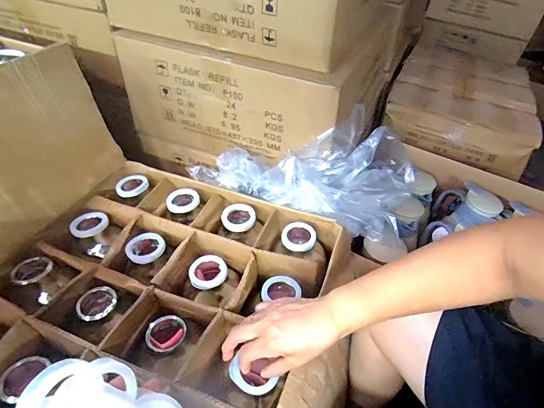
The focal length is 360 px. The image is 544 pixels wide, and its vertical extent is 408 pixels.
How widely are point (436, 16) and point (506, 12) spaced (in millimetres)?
312

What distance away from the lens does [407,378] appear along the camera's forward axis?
0.49 m

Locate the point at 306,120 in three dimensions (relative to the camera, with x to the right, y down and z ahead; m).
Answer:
(0.063, -0.151, 0.654)

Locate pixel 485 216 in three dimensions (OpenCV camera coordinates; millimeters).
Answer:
(504, 29, 814)

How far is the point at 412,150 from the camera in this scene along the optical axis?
93.0 centimetres

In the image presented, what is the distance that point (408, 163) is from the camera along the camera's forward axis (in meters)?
0.72

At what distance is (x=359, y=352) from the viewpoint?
0.57 meters

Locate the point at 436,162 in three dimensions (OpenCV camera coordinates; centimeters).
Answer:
(43.4, -11.0, 92.2)

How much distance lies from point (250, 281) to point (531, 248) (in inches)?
14.47

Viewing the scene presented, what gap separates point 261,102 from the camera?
66.2cm

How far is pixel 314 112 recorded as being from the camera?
2.096 feet

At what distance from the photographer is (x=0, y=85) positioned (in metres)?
0.55

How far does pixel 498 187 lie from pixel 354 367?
607mm

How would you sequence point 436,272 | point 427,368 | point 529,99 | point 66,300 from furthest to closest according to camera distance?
point 529,99
point 66,300
point 427,368
point 436,272

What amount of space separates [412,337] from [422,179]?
538 millimetres

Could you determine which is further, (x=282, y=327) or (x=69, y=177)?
(x=69, y=177)

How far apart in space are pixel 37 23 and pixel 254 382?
0.90 metres

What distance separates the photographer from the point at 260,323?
0.42 meters

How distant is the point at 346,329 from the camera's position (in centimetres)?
39.0

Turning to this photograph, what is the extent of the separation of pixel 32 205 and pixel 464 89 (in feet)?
4.10

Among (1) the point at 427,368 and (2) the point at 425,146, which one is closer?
(1) the point at 427,368

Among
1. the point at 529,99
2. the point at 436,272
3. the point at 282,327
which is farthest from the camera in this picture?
the point at 529,99

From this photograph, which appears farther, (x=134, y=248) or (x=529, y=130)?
(x=529, y=130)
